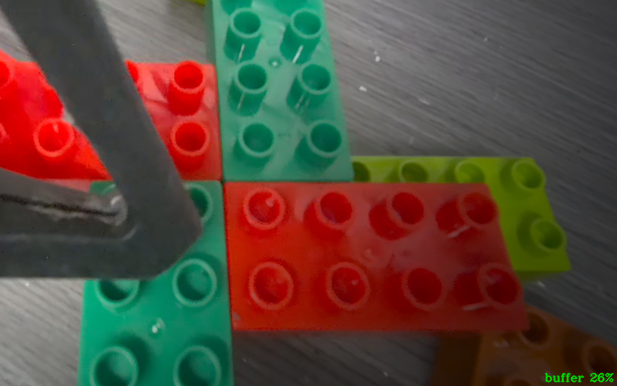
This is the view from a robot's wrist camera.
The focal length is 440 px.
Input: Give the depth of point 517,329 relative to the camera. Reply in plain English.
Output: 11.3 cm, roughly.
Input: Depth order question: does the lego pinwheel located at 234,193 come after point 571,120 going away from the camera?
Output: no
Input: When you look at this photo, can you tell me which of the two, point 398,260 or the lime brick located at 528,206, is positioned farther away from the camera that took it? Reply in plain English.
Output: My answer is the lime brick located at 528,206.
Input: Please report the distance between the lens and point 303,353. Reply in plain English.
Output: The depth is 13.3 cm.
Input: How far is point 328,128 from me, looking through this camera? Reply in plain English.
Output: The depth is 11.4 cm.
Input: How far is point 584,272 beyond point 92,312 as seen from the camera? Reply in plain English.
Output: Point 584,272 is farther by 8.7 cm.
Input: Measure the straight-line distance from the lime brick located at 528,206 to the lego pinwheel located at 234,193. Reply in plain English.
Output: About 8.5 cm, straight-line.
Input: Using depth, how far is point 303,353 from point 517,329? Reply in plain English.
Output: I get 5.1 cm.
